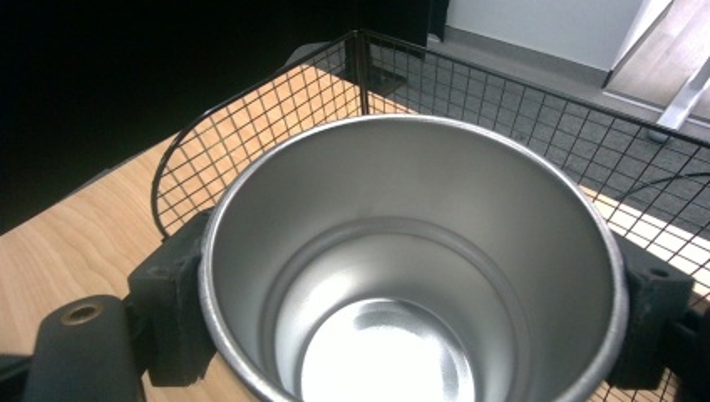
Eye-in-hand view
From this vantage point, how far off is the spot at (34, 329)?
Roughly 32.2 cm.
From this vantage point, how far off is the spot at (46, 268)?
Roughly 36.3 cm.
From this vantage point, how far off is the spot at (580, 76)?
Roughly 147.7 cm.
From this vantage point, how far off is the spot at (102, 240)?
Roughly 38.0 cm.
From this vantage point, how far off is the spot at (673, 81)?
Roughly 144.2 cm.
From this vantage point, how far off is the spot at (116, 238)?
Roughly 38.0 cm.
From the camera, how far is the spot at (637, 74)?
It's 149.0 cm away.
